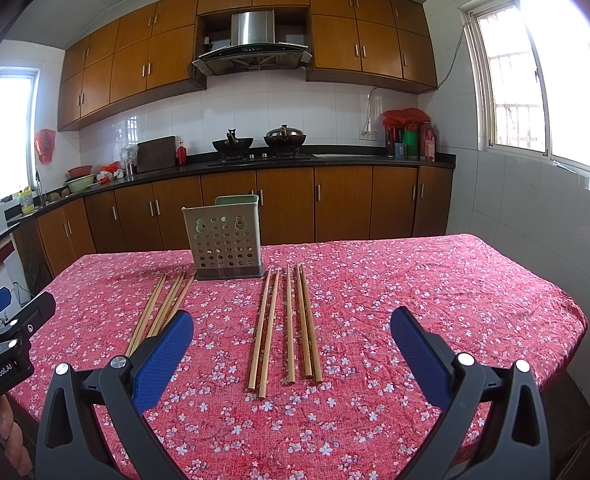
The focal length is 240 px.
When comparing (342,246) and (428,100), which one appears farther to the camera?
(428,100)

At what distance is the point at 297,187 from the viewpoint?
1595 mm

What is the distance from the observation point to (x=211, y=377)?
232mm

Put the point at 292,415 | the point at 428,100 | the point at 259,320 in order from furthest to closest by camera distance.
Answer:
the point at 428,100, the point at 259,320, the point at 292,415

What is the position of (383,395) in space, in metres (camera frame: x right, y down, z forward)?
(0.097, 0.169, 0.206)

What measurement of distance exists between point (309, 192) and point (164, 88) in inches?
59.53

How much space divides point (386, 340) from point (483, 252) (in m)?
0.480

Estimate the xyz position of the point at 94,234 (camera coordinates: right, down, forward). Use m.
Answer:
(-1.773, -0.052, 1.556)

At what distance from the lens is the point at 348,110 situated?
6.396ft

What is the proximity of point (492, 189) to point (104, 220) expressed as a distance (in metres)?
3.005

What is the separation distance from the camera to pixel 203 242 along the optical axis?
1.358ft

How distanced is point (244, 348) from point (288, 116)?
2.069m

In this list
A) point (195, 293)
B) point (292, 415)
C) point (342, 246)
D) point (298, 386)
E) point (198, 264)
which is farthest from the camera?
point (342, 246)

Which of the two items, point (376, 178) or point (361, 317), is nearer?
point (361, 317)

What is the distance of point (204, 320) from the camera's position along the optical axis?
1.077ft

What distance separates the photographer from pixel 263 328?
1.043 ft

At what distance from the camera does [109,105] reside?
1.357 meters

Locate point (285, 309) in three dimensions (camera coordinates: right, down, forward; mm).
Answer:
(-14, 108, 357)

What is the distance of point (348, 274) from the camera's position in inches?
17.81

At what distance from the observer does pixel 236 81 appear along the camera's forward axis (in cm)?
176.3

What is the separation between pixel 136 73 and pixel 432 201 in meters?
2.708

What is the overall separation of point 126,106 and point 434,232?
10.102ft
